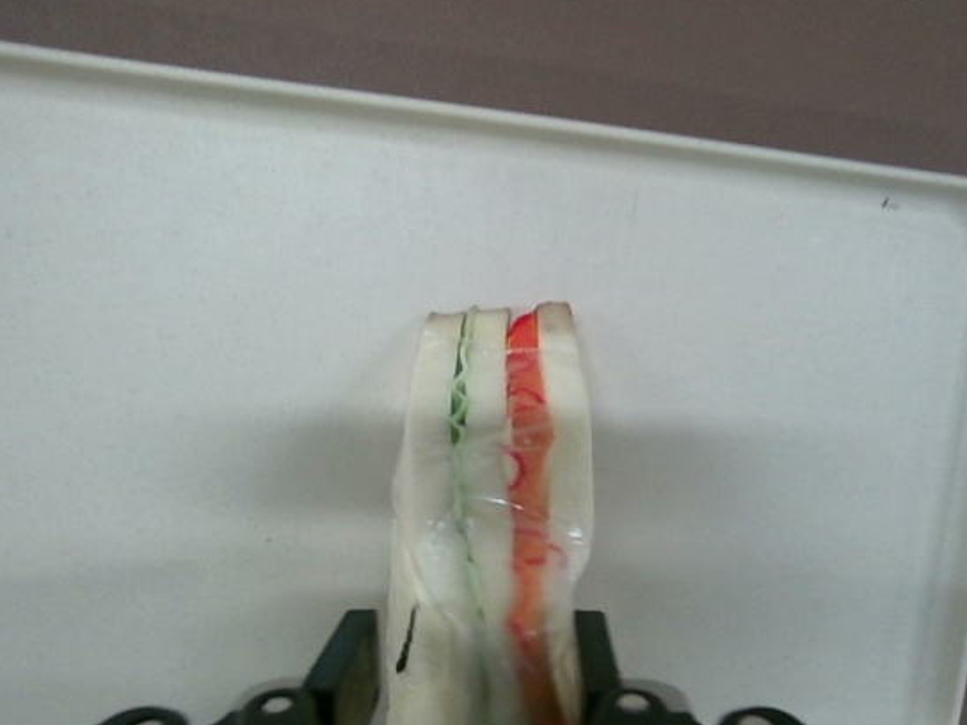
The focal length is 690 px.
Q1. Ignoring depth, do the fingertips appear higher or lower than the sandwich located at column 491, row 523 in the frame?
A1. lower

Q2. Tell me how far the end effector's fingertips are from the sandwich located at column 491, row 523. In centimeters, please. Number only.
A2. 3.0

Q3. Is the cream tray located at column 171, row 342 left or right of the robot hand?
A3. left

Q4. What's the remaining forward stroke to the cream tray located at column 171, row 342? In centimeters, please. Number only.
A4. 5.3

